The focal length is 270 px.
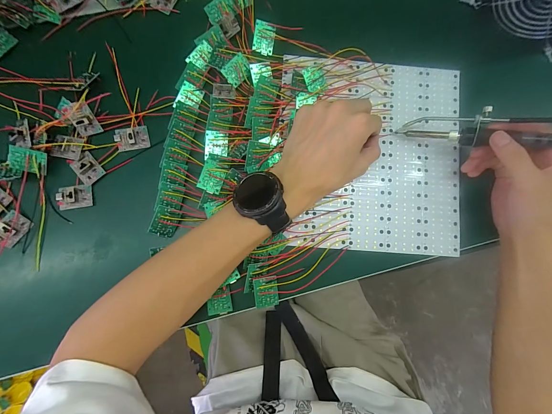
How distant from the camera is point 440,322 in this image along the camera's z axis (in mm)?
1085

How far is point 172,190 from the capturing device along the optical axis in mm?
299

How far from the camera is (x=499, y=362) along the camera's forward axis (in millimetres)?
309

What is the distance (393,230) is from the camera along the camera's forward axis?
324mm

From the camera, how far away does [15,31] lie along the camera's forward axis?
326mm

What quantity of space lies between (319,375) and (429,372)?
90.1 cm

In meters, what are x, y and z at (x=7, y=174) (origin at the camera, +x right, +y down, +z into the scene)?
(-0.292, -0.036, 0.291)

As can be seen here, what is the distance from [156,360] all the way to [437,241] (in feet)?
3.244

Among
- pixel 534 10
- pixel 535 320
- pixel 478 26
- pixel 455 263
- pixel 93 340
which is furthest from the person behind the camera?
pixel 455 263

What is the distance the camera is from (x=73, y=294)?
300 mm

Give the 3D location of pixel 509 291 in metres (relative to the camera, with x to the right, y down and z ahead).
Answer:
(0.267, 0.096, 0.306)

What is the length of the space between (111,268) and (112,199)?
81 mm

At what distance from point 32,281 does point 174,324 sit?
7.49 inches

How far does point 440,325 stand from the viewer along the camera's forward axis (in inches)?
42.69

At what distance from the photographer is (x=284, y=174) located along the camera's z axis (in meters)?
0.267

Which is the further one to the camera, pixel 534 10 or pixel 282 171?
pixel 534 10

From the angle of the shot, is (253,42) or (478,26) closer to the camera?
(253,42)

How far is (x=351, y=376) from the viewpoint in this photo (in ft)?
1.261

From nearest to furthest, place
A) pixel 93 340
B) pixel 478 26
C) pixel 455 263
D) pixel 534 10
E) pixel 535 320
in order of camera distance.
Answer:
1. pixel 93 340
2. pixel 535 320
3. pixel 534 10
4. pixel 478 26
5. pixel 455 263

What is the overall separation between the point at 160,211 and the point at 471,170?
35.6 cm

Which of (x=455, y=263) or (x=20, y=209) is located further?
(x=455, y=263)

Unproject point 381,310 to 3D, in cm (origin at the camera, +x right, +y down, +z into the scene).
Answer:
(40.6, 40.1, 103.2)

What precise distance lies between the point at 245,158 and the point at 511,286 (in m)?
0.336
